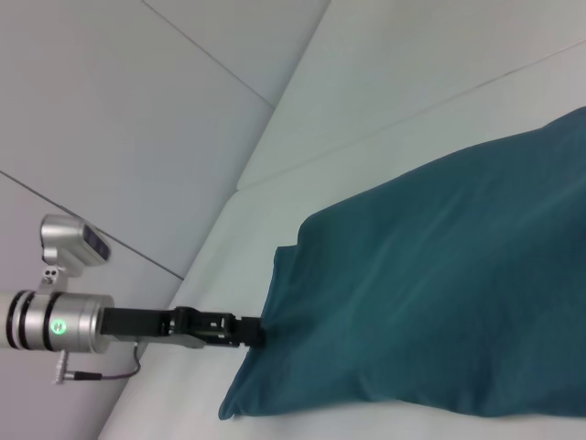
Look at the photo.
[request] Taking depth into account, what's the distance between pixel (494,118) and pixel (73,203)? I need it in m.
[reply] Estimated: 0.683m.
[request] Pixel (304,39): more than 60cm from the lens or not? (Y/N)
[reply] Y.
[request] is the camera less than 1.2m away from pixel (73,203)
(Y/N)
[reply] Y.
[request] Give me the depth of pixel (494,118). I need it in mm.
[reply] I'd estimate 494mm.
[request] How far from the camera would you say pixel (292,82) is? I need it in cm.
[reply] That's 111.0cm.
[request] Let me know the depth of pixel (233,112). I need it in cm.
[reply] Looks like 107.2cm.
